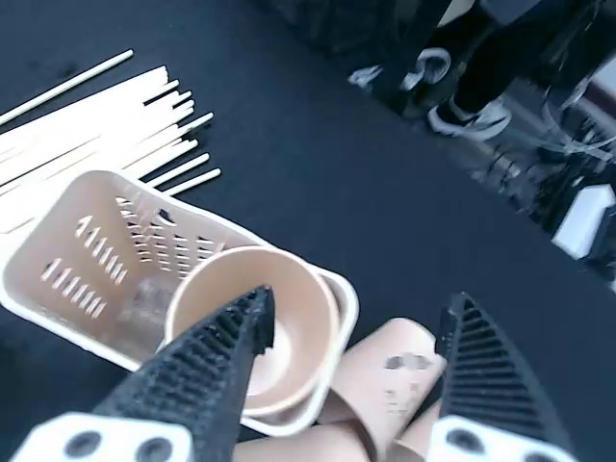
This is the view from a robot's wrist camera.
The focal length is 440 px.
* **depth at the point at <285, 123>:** 42.0 cm.
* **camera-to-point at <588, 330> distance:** 40.3 cm.
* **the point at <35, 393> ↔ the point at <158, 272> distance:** 11.5 cm.
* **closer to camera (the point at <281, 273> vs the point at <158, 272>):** The point at <281, 273>.
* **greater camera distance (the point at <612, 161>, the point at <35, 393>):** The point at <612, 161>.
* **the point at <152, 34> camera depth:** 42.9 cm.
